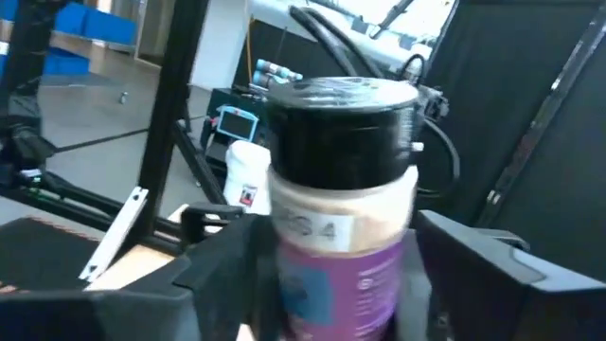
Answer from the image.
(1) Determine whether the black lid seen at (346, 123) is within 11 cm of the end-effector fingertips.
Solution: Yes
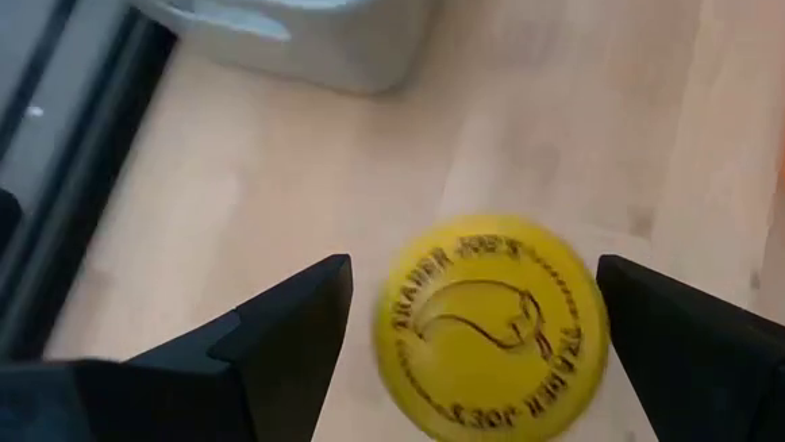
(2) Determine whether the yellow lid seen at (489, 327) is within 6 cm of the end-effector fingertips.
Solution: Yes
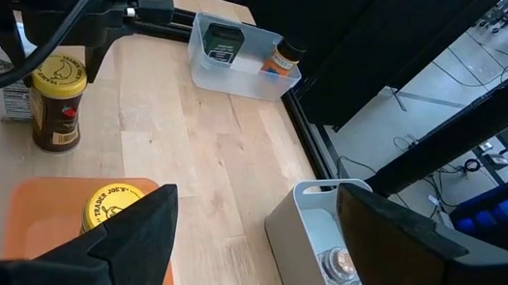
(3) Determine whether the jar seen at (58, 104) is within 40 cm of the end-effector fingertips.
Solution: Yes
